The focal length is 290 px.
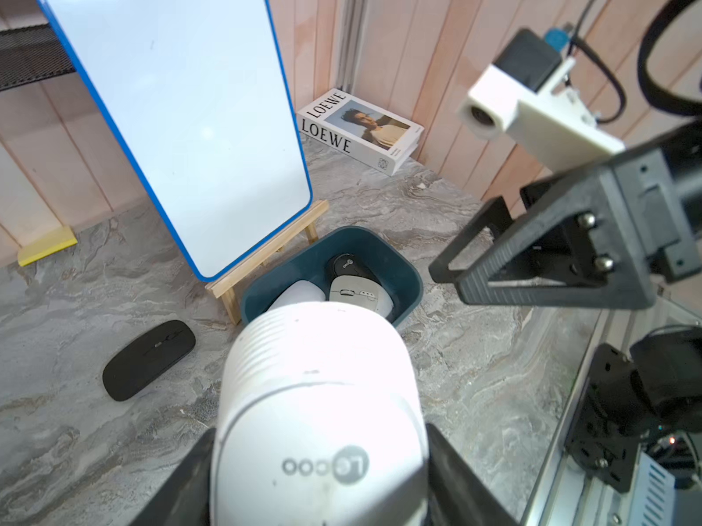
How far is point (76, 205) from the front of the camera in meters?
0.440

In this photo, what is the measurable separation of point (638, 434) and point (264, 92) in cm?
60.4

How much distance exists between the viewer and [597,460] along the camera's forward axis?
0.386 meters

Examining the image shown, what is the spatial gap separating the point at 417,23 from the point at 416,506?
79.0cm

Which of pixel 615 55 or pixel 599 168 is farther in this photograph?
pixel 615 55

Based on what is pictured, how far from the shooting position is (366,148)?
659mm

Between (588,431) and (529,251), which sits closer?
(529,251)

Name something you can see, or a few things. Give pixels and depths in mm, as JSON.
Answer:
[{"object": "white mouse", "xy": [316, 399], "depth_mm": 65}, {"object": "flat black mouse", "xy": [150, 360], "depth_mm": 339}]

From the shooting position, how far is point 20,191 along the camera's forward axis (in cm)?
37.7

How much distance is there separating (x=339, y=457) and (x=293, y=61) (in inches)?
29.48

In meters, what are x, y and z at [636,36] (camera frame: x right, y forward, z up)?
(0.414, 0.486, 0.311)

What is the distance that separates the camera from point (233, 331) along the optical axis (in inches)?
15.71

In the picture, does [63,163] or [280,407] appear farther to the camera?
[63,163]

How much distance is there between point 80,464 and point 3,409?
119 millimetres

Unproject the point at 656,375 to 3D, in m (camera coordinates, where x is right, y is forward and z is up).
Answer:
(0.333, 0.362, -0.116)

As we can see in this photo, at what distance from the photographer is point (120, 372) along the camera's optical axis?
1.073 feet

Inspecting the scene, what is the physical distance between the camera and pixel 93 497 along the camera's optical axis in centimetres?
27.0

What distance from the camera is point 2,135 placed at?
338 mm
